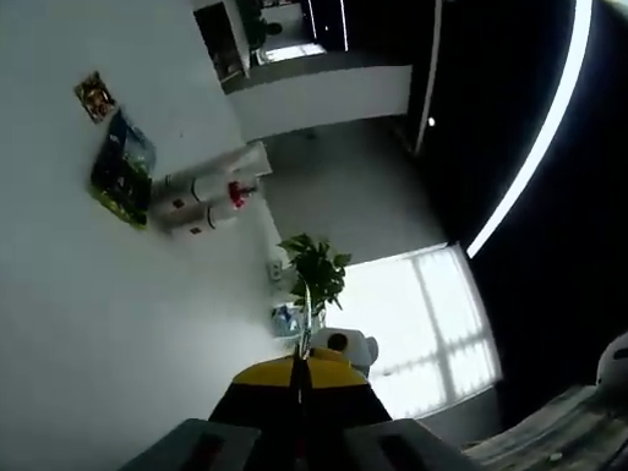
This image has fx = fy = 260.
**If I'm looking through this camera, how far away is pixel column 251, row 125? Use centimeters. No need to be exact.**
roughly 264 centimeters

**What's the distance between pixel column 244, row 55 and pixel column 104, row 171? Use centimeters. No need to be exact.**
roughly 247 centimeters

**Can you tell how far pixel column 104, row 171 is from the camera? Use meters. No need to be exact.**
roughly 0.22 meters

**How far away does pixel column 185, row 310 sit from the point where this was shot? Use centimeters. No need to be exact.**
roughly 36 centimeters

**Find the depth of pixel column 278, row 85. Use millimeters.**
roughly 2303 millimeters

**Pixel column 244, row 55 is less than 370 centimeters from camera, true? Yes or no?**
yes

